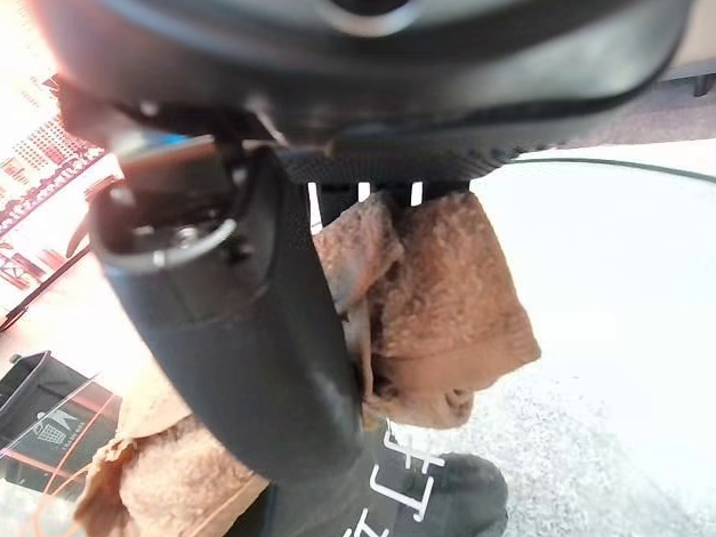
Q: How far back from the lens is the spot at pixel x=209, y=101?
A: 0.048m.
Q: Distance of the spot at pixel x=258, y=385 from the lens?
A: 0.064m.
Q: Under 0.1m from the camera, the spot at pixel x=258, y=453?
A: Yes.
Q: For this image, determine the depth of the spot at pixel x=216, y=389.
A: 0.062m.
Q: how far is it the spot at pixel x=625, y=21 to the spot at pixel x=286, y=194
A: 0.052m.
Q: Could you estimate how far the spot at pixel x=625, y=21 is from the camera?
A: 0.042m.
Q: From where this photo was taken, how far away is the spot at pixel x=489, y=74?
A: 0.046m.
